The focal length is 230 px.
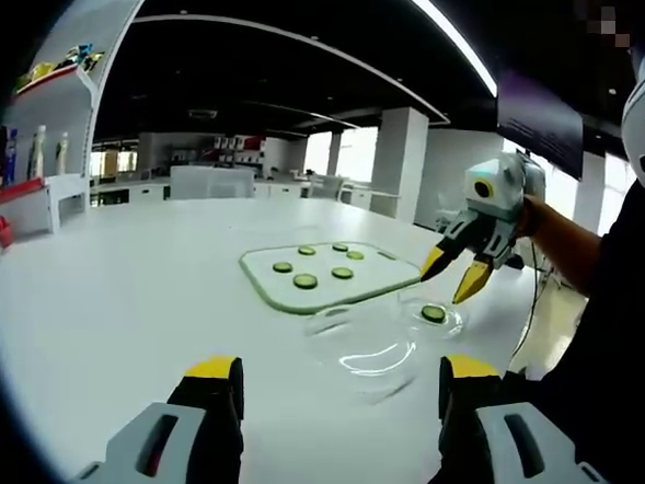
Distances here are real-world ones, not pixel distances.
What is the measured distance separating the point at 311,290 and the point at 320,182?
295.8 centimetres

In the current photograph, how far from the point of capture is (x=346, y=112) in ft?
16.410

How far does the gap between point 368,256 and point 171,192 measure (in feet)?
3.436

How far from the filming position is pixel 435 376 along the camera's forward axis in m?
0.162

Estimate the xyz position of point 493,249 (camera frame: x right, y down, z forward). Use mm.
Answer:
(198, 7, 217)

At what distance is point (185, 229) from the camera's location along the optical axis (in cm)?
49.9

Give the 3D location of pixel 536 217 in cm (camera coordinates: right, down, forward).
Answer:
(30.2, -3.8, 22.3)

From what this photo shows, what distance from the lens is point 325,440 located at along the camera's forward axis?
106 mm

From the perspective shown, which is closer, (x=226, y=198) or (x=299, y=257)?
(x=299, y=257)

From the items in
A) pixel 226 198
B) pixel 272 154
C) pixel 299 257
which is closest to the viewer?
pixel 299 257

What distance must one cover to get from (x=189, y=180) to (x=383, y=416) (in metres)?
1.232

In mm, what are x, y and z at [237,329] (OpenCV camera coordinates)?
(-85, 84, 206)

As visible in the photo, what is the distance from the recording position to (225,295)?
260 mm

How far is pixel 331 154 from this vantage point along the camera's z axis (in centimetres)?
612.3

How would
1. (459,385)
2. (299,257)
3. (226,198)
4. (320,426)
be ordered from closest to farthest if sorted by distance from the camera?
(459,385), (320,426), (299,257), (226,198)

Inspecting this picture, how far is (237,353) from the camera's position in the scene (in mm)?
175

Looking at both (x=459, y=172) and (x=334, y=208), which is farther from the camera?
(x=459, y=172)

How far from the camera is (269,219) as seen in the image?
699 mm

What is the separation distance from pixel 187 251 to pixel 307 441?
0.375 metres

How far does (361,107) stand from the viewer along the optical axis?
4.630m

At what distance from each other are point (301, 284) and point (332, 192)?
285.4cm

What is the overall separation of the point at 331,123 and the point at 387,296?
6.367 metres
